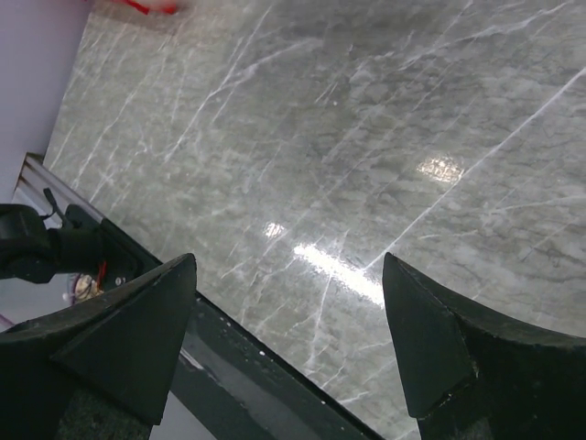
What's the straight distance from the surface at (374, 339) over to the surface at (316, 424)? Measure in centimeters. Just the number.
10.3

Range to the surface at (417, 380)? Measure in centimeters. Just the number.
10.4

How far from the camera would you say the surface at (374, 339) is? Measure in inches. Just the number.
12.5

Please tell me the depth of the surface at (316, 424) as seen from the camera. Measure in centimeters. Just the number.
33.7

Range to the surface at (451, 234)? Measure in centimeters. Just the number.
29.4

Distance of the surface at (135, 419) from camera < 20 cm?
yes

